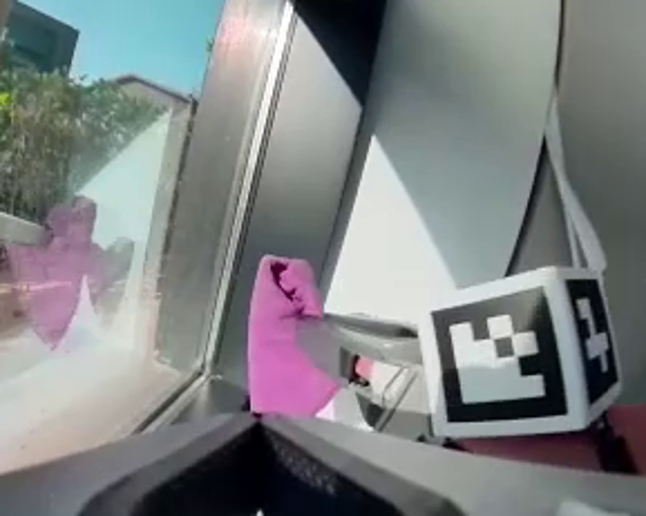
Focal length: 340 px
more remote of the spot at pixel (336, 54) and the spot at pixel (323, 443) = The spot at pixel (336, 54).
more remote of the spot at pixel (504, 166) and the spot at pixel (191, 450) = The spot at pixel (504, 166).
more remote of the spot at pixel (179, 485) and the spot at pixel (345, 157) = The spot at pixel (345, 157).
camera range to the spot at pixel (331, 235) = 469 mm.
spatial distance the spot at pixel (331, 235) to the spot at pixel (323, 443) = 391 mm.
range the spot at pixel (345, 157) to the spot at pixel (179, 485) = 421 mm.
